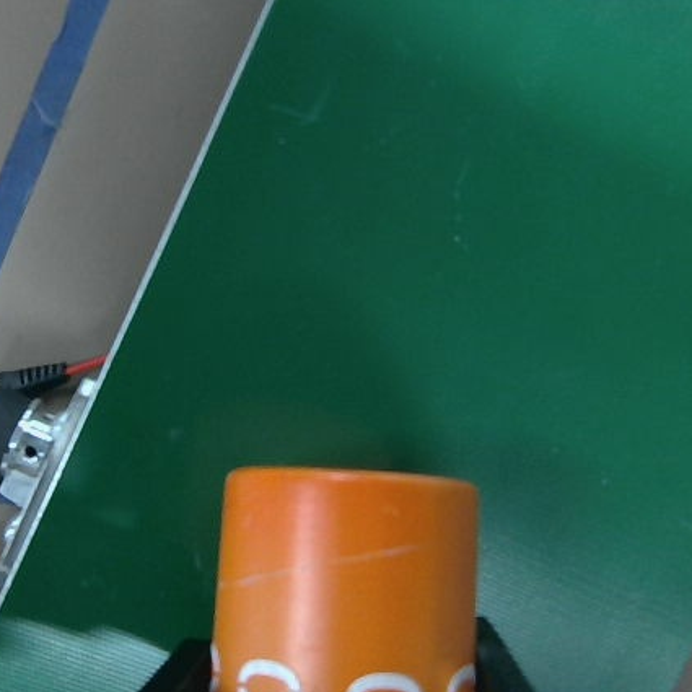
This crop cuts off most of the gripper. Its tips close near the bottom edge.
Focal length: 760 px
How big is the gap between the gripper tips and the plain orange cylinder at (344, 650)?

Distance is 0.042 m.

